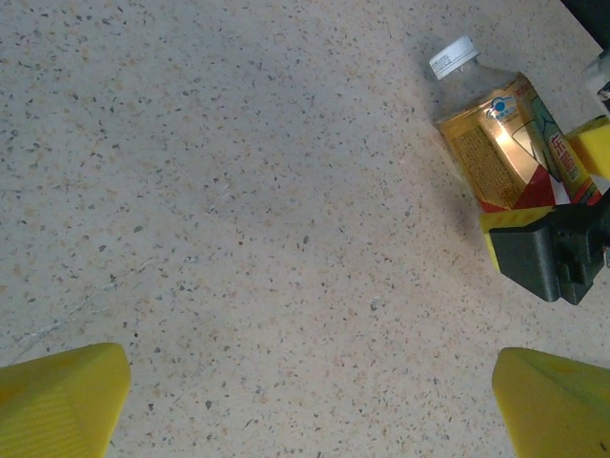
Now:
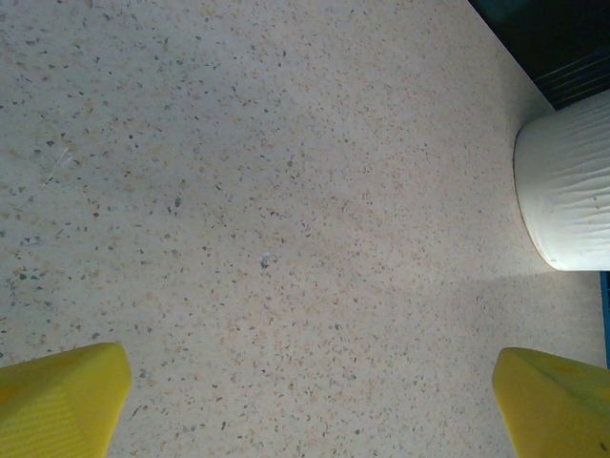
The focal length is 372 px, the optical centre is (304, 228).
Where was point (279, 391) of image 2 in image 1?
[373, 434]
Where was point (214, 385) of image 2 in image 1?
[316, 415]
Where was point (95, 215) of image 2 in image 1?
[240, 243]
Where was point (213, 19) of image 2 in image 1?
[353, 79]
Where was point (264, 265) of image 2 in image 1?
[373, 308]
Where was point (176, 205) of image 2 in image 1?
[304, 242]
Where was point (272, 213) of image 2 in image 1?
[386, 259]
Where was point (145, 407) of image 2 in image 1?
[256, 421]
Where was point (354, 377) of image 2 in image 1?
[447, 437]
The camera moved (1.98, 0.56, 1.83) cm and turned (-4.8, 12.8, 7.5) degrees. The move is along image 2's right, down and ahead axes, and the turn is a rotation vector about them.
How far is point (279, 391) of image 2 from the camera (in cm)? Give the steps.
Same point in image 1: (373, 434)
Lens distortion: small
Without the rotation = (373, 434) rotated by (4.8, -12.8, -7.5) degrees = (311, 386)
Disparity in x = 311 − 279 = 32 px
Pixels from centre = 311 − 304 = 7 px
Depth = (focal length × move right − pixels from centre × move ahead) ÷ disparity = (372 × 1.98 − 7 × 1.83) ÷ 32 = (736.56 − 12.81) ÷ 32 = 723.75 ÷ 32 = 22.6 cm
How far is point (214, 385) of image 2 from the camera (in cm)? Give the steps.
Same point in image 1: (316, 415)
Lens distortion: small
Without the rotation = (316, 415) rotated by (4.8, -12.8, -7.5) degrees = (255, 381)
Disparity in x = 255 − 214 = 41 px
Pixels from centre = 255 − 304 = -49 px
Depth = (focal length × move right − pixels from centre × move ahead) ÷ disparity = (372 × 1.98 − (-49) × 1.83) ÷ 41 = (736.56 − (-89.67)) ÷ 41 = 826.23 ÷ 41 = 20.2 cm
